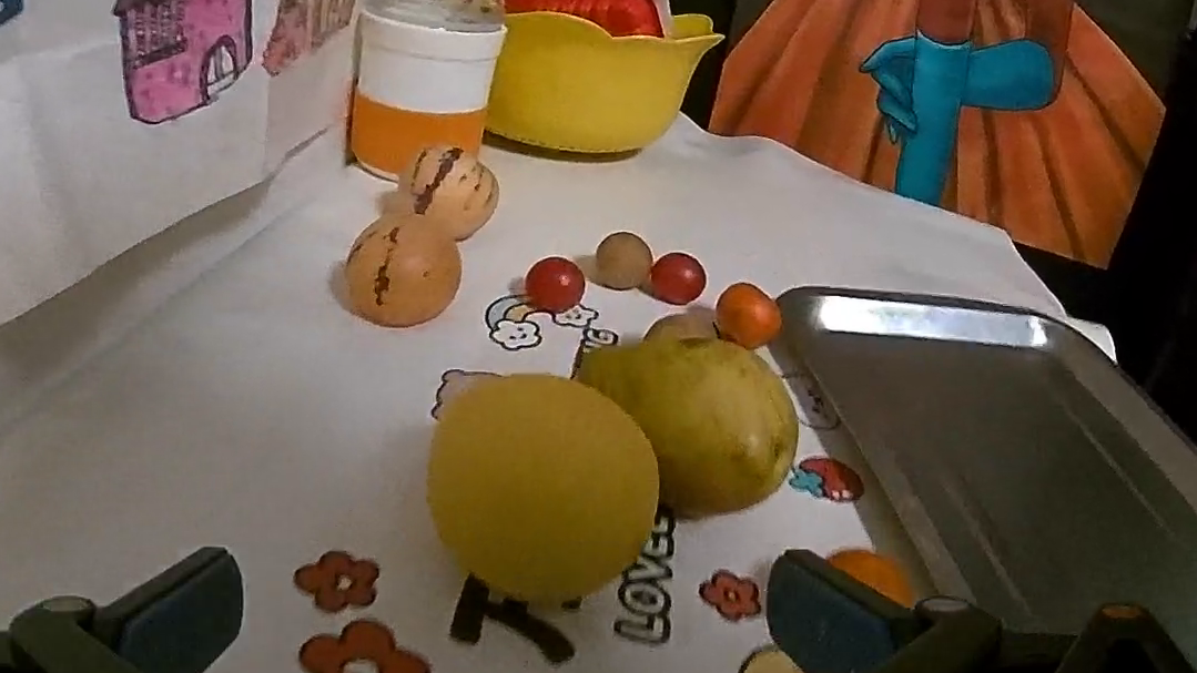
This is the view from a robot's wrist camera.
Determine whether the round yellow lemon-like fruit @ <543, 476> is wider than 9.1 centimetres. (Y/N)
N
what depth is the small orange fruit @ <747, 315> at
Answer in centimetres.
The distance from the camera to the small orange fruit @ <747, 315> is 34.4 centimetres.
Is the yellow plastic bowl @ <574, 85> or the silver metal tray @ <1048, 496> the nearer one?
Of the yellow plastic bowl @ <574, 85> and the silver metal tray @ <1048, 496>, nearest the camera position is the silver metal tray.
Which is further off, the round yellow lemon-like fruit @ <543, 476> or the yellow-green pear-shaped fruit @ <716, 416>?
As for the round yellow lemon-like fruit @ <543, 476> and the yellow-green pear-shaped fruit @ <716, 416>, the farther away is the yellow-green pear-shaped fruit.
